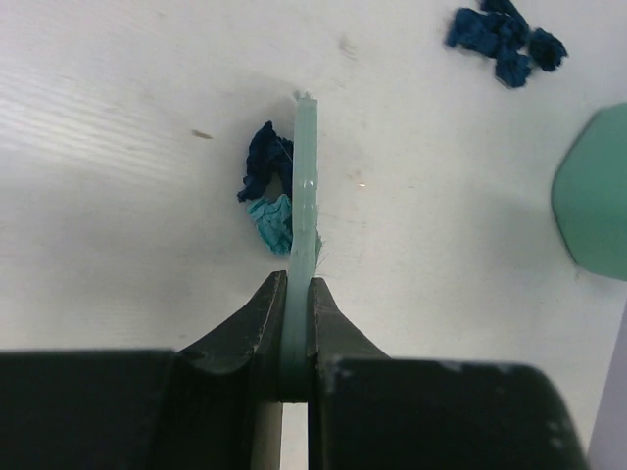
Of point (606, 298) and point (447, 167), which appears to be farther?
point (606, 298)

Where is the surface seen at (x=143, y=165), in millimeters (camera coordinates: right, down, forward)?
(-100, -44, 228)

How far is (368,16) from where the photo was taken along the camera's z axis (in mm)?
290

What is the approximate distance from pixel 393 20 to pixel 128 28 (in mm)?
197

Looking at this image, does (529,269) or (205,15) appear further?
(529,269)

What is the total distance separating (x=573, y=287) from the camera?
51.5 centimetres

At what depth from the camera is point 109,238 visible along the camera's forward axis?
22.4 cm

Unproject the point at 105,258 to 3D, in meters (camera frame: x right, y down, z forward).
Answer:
(-0.121, 0.012, 0.225)

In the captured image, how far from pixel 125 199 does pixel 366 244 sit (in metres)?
0.18

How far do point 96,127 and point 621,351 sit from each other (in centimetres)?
80.9

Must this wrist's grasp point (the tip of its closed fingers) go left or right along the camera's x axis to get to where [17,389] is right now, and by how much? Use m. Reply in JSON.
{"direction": "left", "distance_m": 0.020}

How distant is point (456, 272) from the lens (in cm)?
38.7

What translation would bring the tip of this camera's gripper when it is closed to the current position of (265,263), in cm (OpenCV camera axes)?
(-2.8, 0.1, 12.9)

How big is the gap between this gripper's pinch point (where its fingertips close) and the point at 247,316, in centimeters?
5.4

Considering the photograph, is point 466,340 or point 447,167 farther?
point 466,340

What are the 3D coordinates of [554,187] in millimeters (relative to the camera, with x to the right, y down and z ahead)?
(287, -61, 450)

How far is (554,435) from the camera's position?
3.1 cm

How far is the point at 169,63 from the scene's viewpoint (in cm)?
22.6

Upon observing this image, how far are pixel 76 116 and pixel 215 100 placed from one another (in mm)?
78

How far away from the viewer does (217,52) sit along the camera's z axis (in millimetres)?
239

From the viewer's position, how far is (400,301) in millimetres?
352

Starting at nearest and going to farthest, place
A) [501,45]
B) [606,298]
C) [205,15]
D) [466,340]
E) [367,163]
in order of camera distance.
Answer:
1. [205,15]
2. [367,163]
3. [501,45]
4. [466,340]
5. [606,298]

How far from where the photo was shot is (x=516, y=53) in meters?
0.36

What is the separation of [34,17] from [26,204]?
95 mm

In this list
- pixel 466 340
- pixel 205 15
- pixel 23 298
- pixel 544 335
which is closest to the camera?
pixel 23 298

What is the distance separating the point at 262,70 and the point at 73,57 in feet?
0.36

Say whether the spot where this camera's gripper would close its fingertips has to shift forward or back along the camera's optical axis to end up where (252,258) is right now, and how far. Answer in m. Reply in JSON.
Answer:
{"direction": "forward", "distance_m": 0.123}
